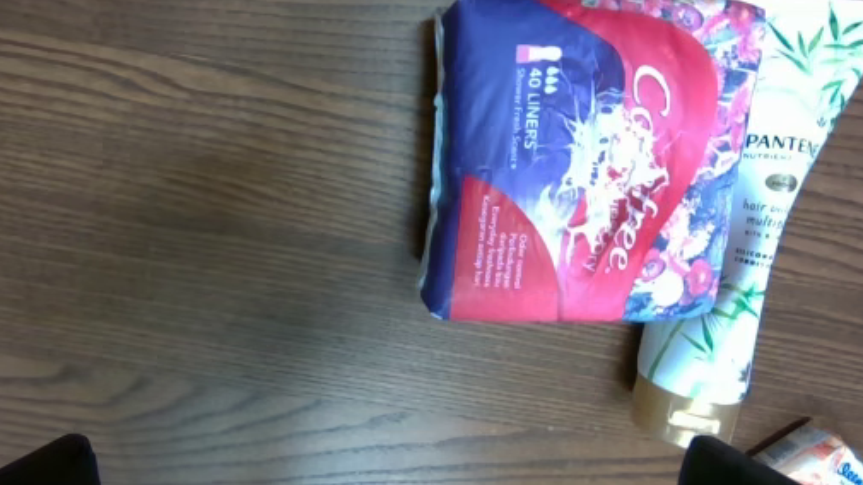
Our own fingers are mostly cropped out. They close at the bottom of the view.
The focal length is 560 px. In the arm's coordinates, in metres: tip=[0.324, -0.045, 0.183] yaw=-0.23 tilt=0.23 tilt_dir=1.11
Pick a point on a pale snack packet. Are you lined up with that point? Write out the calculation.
Pale snack packet: at (810, 455)
Going straight down, the gripper lands at: (356, 249)
Gap right in the picture ~ 0.249 m
Gap up in the picture ~ -0.112 m
Picture right, in the arm's axes = (cos(yaw), sin(yaw)) = (cos(-0.23), sin(-0.23)) = (0.974, -0.228)
Picture up, in the arm's axes = (-sin(yaw), cos(yaw)) = (0.228, 0.974)
Move = gap right * picture right + gap up * picture up = 0.249 * (0.974, -0.228) + (-0.112) * (0.228, 0.974) = (0.217, -0.166) m
Target = tip + move = (0.324, -0.045) + (0.217, -0.166) = (0.541, -0.211) m
Length of the move = sqrt(0.217**2 + (-0.166)**2) = 0.273 m
Lined up (within 0.02 m)? 0.273 >= 0.02, so no
